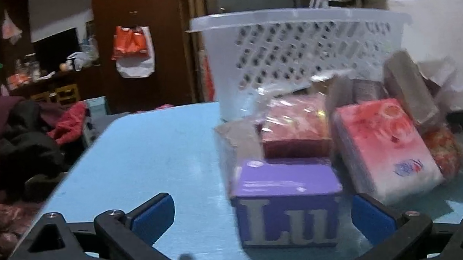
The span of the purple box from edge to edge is 5 cm.
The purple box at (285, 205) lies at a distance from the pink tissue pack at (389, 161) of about 8 cm.
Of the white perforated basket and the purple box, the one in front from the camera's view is the purple box.
